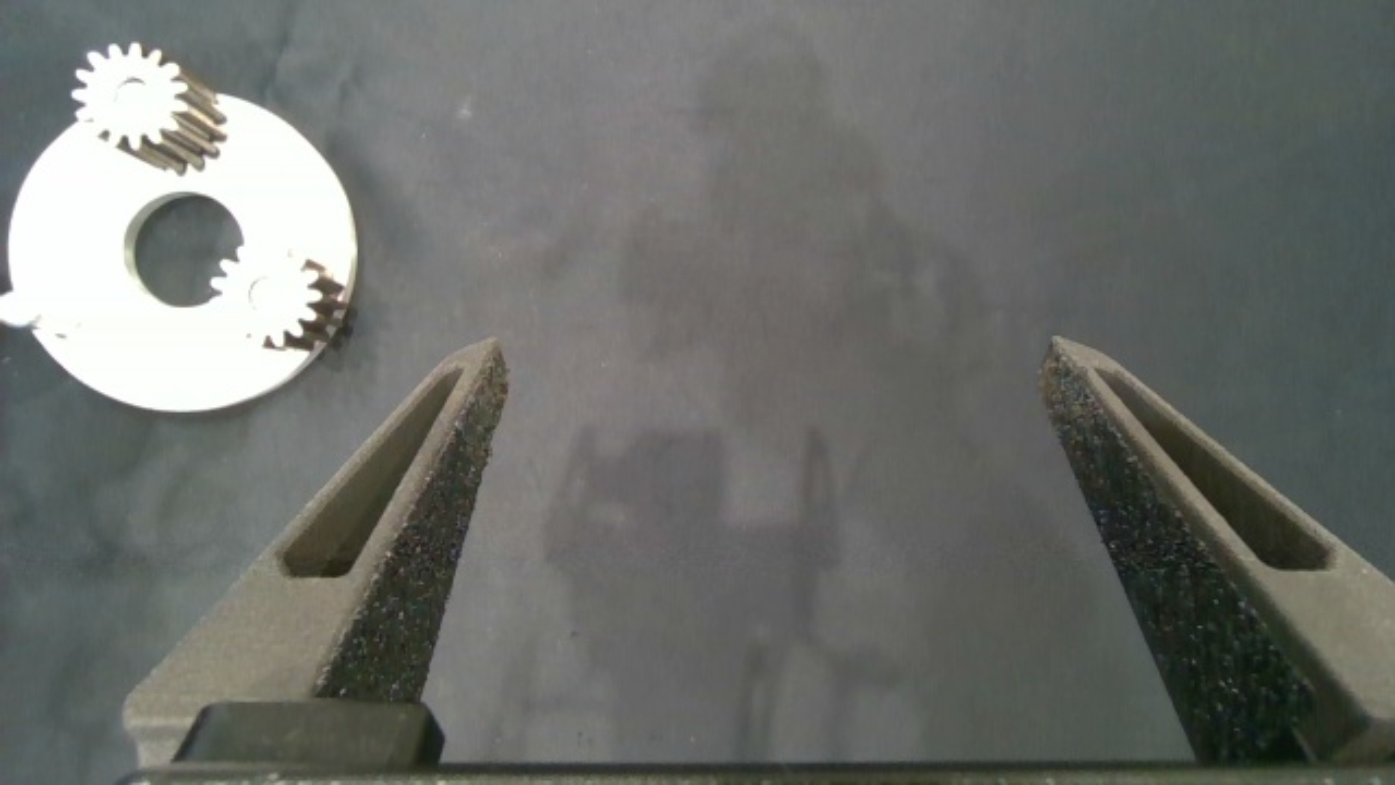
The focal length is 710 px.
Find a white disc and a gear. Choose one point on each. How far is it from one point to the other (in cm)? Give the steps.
White disc: pixel (162, 356), depth ≈ 29.9 cm
Gear: pixel (147, 107), depth ≈ 27.6 cm
Difference in the image plane ≈ 9.7 cm
Depth difference = 29.9 - 27.6 = 2.3 cm
Distance = √(difference in the image plane² + depth difference²) = √(9.7² + 2.3²) = 10.0 cm
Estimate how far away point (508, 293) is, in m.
0.315
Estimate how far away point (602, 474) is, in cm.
31.4
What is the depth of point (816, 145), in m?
0.328
